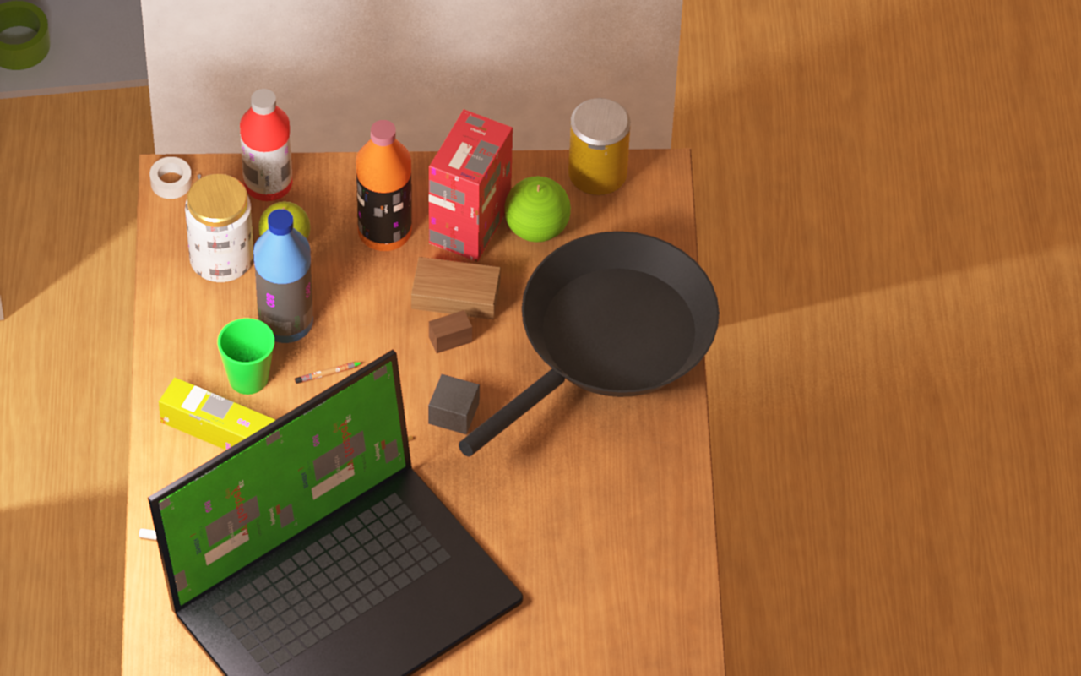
Depth reading at the block at pixel (450, 331)?
Options: 4.77 metres | 2.28 metres
4.77 metres
what is distance of the cup at pixel (247, 354) to the camera
Options: 2.01 metres | 7.32 metres | 4.76 metres | 3.10 metres
4.76 metres
Point (1050, 407) — depth?
Options: 5.82 metres | 10.62 metres
5.82 metres
How far from the camera would you say point (621, 388) is?
Options: 2.93 metres | 4.76 metres | 1.11 metres | 1.80 metres
4.76 metres
